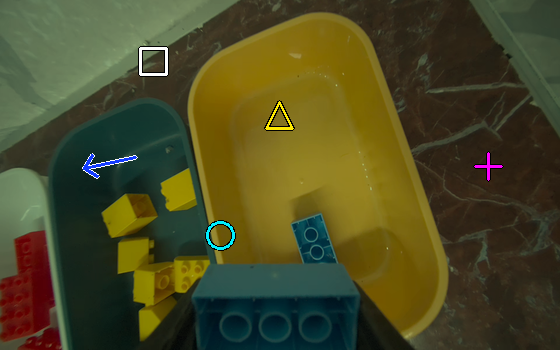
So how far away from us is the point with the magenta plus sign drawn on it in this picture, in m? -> 0.189
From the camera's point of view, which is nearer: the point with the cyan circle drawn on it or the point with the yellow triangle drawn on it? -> point with the cyan circle drawn on it
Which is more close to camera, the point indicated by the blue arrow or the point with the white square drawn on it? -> point indicated by the blue arrow
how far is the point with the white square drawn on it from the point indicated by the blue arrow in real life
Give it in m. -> 0.157
